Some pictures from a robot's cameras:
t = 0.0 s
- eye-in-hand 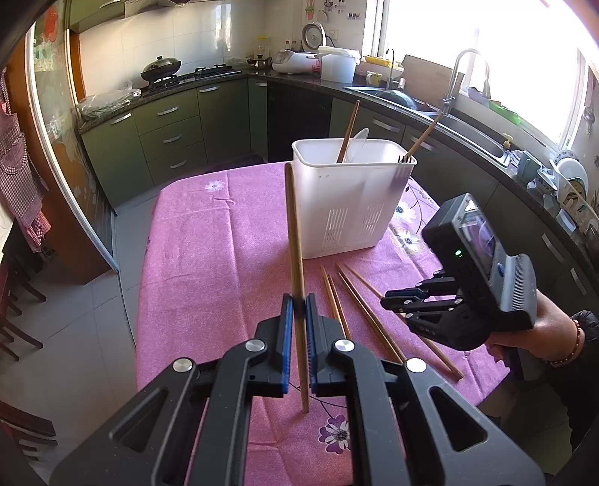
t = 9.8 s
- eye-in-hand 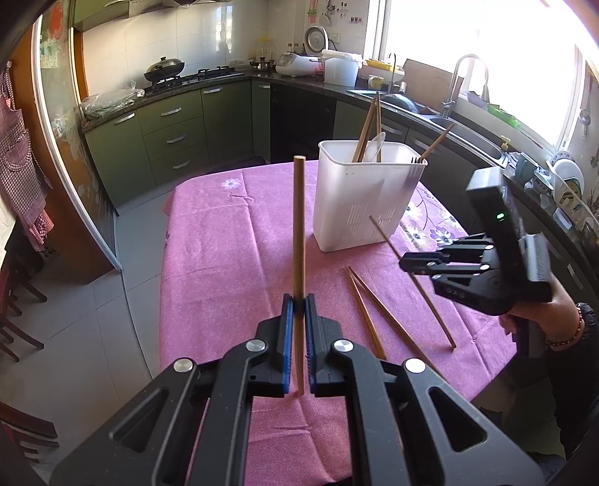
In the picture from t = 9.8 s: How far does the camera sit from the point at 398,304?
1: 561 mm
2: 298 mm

2

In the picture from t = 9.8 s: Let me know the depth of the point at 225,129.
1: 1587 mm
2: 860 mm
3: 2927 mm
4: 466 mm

1

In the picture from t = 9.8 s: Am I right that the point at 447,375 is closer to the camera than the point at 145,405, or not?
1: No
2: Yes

1

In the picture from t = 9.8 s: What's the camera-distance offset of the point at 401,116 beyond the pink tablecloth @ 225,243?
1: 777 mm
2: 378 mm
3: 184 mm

2

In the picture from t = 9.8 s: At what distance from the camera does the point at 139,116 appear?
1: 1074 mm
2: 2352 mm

1

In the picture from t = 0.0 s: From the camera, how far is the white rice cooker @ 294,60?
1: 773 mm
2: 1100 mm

2

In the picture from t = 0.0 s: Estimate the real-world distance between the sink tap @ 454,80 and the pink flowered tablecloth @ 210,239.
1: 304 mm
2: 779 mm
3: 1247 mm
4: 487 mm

3

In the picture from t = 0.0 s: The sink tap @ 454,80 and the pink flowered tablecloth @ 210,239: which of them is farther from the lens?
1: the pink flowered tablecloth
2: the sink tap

2

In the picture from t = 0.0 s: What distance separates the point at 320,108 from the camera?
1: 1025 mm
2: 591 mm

1

